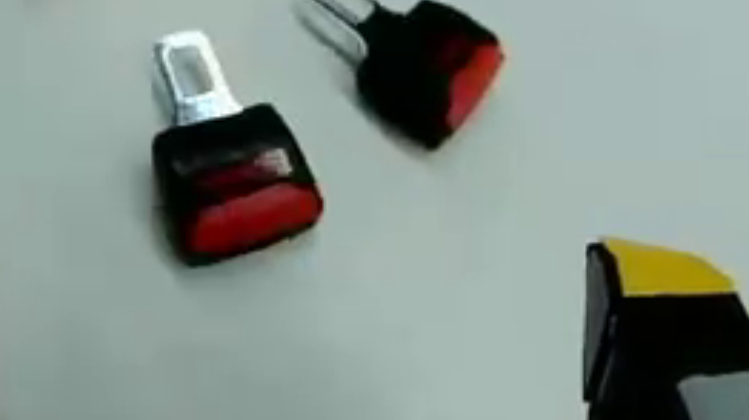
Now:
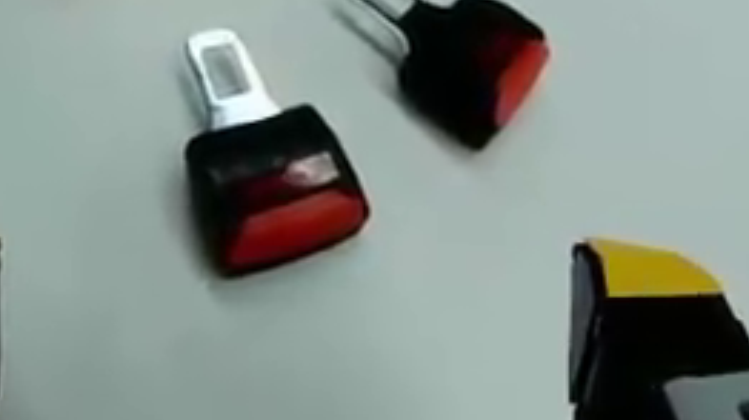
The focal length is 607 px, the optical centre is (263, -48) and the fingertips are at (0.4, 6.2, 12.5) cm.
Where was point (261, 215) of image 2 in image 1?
[222, 207]
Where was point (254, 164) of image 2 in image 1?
[216, 158]
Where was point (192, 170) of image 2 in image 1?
[159, 163]
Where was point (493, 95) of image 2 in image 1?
[446, 97]
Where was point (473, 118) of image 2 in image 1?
[427, 119]
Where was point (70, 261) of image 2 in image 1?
[47, 250]
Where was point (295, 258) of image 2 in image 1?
[254, 249]
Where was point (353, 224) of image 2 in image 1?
[308, 216]
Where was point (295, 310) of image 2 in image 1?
[257, 300]
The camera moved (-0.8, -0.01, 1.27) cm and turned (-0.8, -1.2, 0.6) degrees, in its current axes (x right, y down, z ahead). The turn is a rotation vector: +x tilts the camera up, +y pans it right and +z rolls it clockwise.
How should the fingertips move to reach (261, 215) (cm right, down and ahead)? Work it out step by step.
Match in image 1: (222, 207)
Lens distortion: too large to triangulate
Depth ≈ 17.0 cm
Right of the camera ≈ 0.0 cm
Down from the camera ≈ 7.9 cm
Offset = (right, down, depth) - fingertips = (0.0, 7.9, 17.0) - (0.4, 6.2, 12.5) = (-0.4, 1.7, 4.5) cm
If I closed now, would that point be between the fingertips? no
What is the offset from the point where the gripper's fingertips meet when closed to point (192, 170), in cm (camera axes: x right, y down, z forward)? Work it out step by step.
Match in image 1: (159, 163)
Lens distortion: too large to triangulate
Depth ≈ 18.6 cm
Right of the camera ≈ -2.3 cm
Down from the camera ≈ 7.0 cm
Offset = (right, down, depth) - fingertips = (-2.3, 7.0, 18.6) - (0.4, 6.2, 12.5) = (-2.7, 0.8, 6.1) cm
If I closed now, would that point be between the fingertips? no
